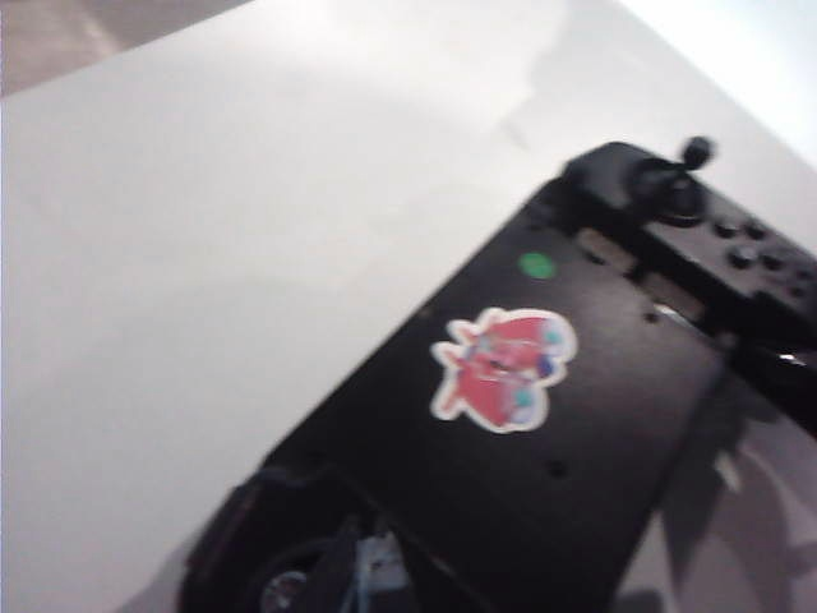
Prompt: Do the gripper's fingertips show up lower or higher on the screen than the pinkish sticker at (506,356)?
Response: In the shot, the gripper's fingertips appear lower than the pinkish sticker at (506,356).

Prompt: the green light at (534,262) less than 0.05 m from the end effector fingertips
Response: no

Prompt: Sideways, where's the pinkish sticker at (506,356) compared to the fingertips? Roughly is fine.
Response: It comes to 3 cm to the right.

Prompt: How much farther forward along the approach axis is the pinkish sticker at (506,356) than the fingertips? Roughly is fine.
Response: 8 cm ahead.

